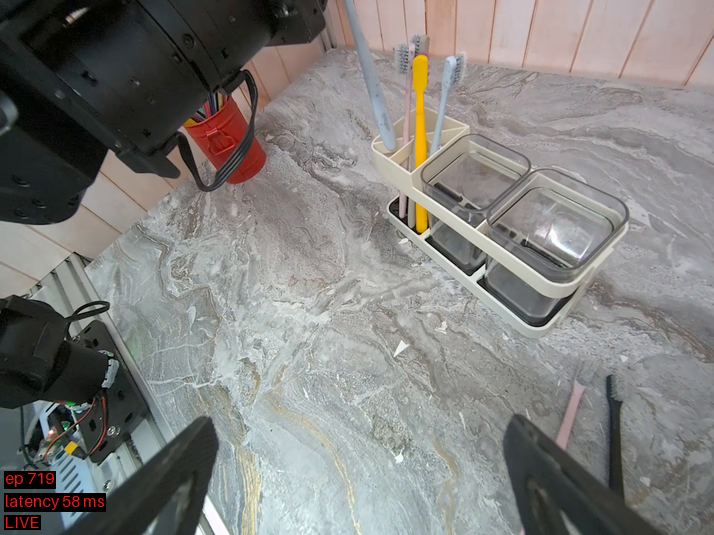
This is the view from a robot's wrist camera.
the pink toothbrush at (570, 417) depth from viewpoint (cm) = 25.4
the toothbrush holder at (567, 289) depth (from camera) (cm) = 21.6
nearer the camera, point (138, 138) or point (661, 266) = point (138, 138)
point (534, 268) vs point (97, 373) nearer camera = point (534, 268)
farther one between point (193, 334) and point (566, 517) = point (193, 334)
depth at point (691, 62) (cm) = 39.1
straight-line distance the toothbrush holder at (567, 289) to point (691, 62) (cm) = 43.8
